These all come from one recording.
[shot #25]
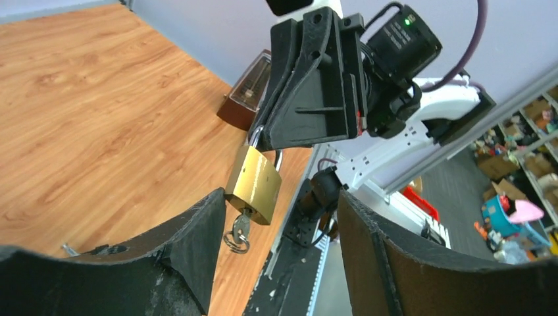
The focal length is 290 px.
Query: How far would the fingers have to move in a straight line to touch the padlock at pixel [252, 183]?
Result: That's about 1.6 cm.
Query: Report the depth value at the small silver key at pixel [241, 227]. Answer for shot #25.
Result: Approximately 15.2 cm.
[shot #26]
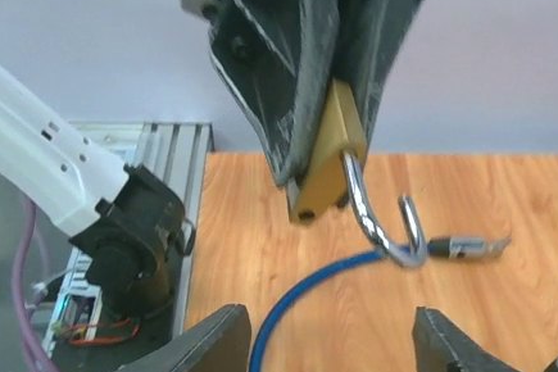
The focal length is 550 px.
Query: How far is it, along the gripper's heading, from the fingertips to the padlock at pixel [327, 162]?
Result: Around 4.3 cm to go.
